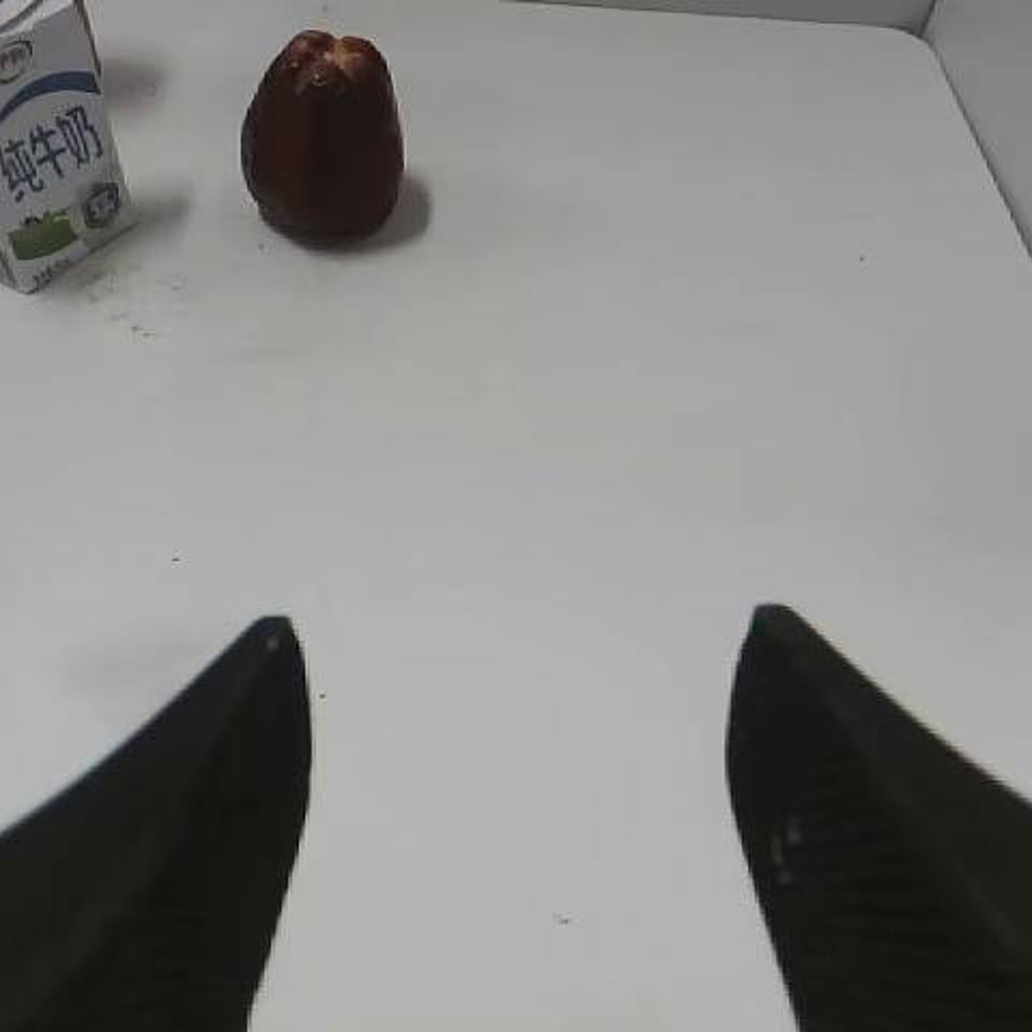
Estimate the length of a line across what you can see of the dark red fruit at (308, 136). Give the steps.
True size ~ 7.0 cm
Edges: (244, 136), (400, 136)
Apparent size = 400 - 244 = 156 px
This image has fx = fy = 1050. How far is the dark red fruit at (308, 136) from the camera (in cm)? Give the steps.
Distance from the camera = focal length * true size / apparent size = 1050 * 7.0 / 156 = 47.1 cm
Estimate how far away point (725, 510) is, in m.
0.41
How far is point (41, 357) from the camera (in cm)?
45.6
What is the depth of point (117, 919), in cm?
6.3
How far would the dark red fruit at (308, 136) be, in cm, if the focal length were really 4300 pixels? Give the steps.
Distance from the camera = focal length * true size / apparent size = 4300 * 7.0 / 156 = 192.9 cm
